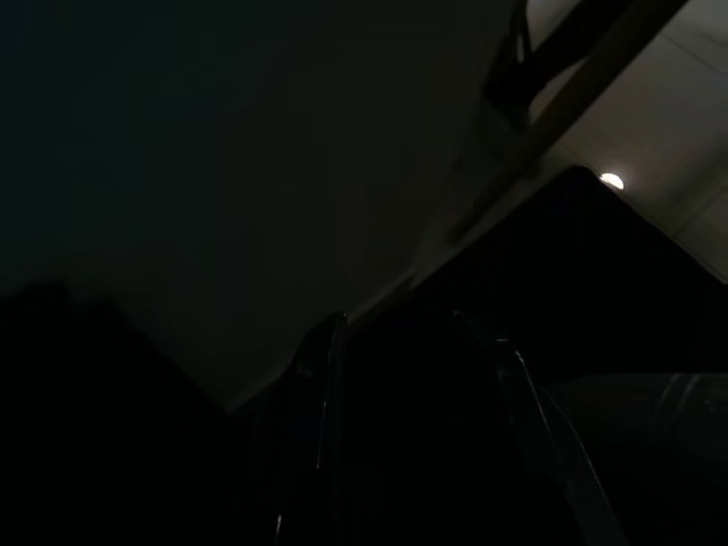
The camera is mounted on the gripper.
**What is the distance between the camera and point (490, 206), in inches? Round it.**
37

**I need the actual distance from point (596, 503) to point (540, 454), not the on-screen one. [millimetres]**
9

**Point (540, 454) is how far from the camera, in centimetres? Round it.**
6

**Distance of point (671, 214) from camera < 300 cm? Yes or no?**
Yes.

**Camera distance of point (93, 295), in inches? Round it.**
11

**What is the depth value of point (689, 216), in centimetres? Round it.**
105

